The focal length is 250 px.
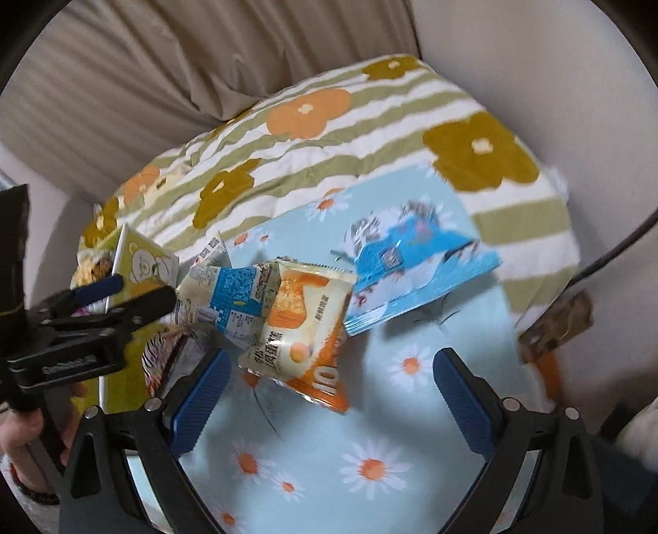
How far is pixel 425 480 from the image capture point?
14.7 centimetres

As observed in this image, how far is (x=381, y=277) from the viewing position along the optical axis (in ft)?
0.523

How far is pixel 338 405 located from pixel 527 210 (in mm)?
469

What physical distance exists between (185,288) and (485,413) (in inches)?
9.19

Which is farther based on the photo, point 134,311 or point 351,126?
point 351,126

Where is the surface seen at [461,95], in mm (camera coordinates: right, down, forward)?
(365, -510, 485)

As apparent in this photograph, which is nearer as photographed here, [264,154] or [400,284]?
[400,284]

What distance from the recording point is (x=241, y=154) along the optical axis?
2.341 feet

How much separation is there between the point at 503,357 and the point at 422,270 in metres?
0.105

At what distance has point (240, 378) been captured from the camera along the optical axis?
0.243m

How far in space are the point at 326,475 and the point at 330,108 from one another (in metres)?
0.833

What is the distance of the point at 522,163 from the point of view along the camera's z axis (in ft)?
1.233

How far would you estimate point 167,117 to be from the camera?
2.896ft

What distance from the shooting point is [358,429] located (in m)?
0.186

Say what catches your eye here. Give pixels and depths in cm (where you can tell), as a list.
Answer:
- blue-and-white packet (411,267): 15.7 cm
- beige curtain (164,82)
- orange-and-white cake packet (304,329): 18.1 cm
- green box (139,263): 26.6 cm

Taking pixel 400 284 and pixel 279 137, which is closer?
pixel 400 284

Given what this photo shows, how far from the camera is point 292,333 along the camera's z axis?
181mm

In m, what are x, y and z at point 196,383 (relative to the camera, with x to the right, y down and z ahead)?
(-0.048, 0.037, 0.076)
